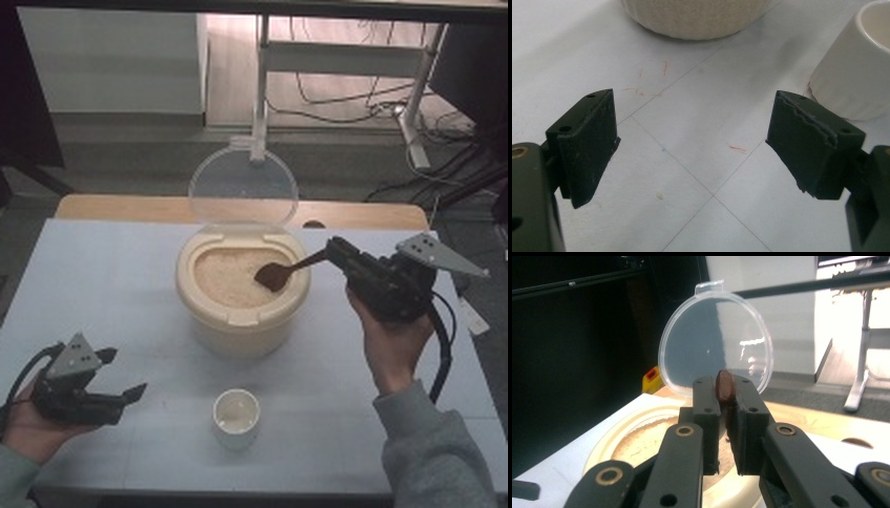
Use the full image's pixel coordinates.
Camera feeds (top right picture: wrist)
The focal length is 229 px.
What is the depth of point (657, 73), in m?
0.215
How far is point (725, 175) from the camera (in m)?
0.167
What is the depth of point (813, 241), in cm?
14.6
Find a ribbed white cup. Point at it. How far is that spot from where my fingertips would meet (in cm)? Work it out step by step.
Where the fingertips would meet: at (688, 116), depth ≈ 10.8 cm
Ribbed white cup: at (860, 68), depth ≈ 15.2 cm
Ahead = object depth − fingertip depth = 15.2 − 10.8 = 4.4 cm
Right of the fingertips ≈ 11.8 cm
Down from the fingertips ≈ -3.4 cm
Distance = √(ahead² + right² + down²) = √(4.4² + 11.8² + (-3.4)²) = 13.0 cm
